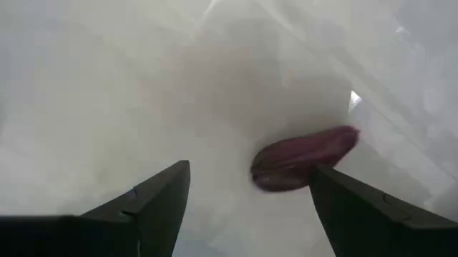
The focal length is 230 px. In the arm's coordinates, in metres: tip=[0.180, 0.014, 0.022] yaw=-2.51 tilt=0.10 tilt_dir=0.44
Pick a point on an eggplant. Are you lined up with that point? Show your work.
Eggplant: pixel (304, 158)
Spot straight below the gripper: (252, 144)
Offset right in the image: about 0.028 m
Offset up in the image: about -0.003 m
Image right, in the arm's axes = (cos(yaw), sin(yaw)) = (cos(-2.51), sin(-2.51)) = (-0.807, -0.590)
Image up, in the arm's axes = (-sin(yaw), cos(yaw)) = (0.590, -0.807)
Move = offset right * image right + offset up * image up = 0.028 * (-0.807, -0.590) + (-0.003) * (0.590, -0.807) = (-0.024, -0.014) m
Goal = tip + move = (0.180, 0.014) + (-0.024, -0.014) = (0.156, 0.000) m
Distance to move = sqrt((-0.024)^2 + (-0.014)^2) = 0.028 m
Lined up (within 0.02 m)? 0.028 >= 0.02, so no
